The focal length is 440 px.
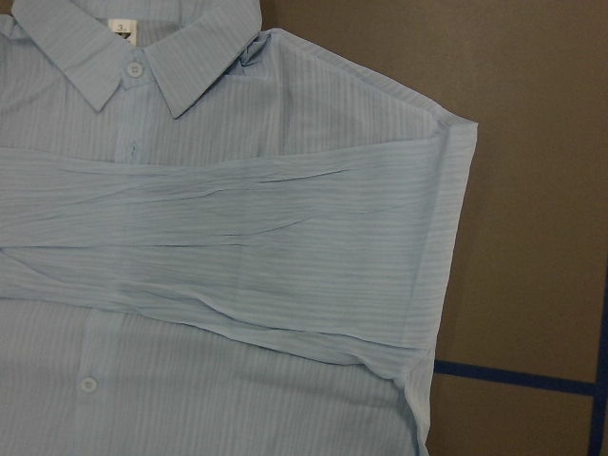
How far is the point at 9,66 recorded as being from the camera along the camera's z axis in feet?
1.215

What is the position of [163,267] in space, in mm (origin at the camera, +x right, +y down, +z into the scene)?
(-111, 32, 346)

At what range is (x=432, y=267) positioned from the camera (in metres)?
0.327

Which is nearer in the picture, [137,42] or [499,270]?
[499,270]

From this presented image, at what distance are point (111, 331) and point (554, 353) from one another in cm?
33.8

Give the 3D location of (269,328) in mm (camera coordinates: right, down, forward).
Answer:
(-27, 78, 336)

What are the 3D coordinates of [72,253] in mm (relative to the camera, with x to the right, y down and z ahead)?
(-186, 21, 351)

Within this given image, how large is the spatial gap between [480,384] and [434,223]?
12.5 centimetres

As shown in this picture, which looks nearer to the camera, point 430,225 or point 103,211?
point 430,225

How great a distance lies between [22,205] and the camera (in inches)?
14.04

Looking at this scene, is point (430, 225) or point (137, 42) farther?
point (137, 42)

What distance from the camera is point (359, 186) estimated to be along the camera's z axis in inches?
13.56

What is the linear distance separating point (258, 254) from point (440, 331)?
15.1cm

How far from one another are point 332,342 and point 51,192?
0.256 meters

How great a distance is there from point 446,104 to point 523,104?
6.1 centimetres

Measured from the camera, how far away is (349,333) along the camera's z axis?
330 millimetres

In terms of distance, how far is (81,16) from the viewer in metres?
0.365

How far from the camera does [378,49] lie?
14.03 inches

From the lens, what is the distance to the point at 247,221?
0.347 metres

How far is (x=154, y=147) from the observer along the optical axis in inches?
14.05

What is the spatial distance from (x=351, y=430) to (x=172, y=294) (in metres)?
0.170
